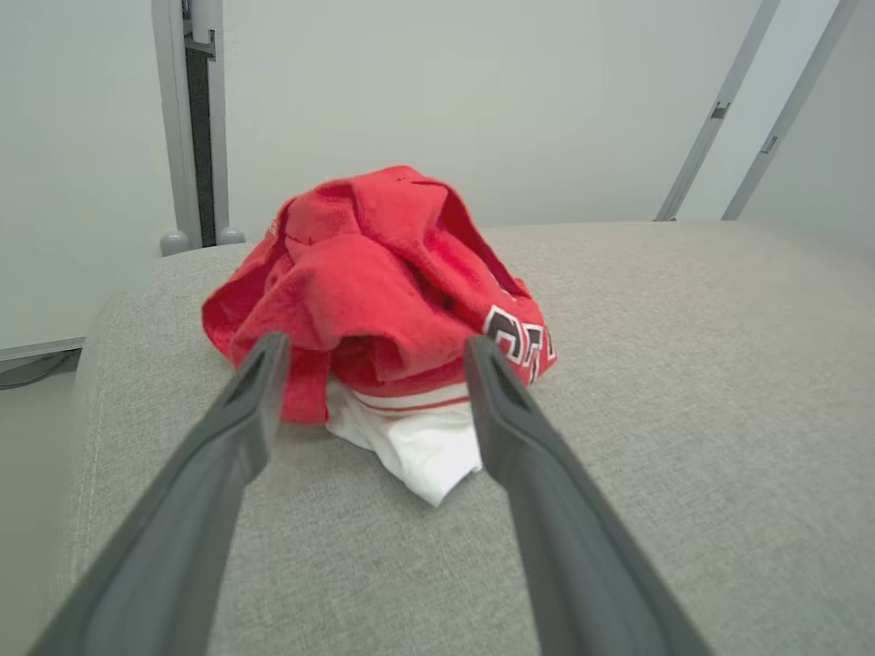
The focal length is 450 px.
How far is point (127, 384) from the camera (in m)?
0.265
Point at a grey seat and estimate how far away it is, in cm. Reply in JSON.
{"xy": [750, 394], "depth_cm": 29.1}
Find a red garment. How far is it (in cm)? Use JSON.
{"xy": [373, 276], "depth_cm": 16.0}
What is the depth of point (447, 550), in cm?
18.6
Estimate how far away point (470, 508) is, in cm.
20.1
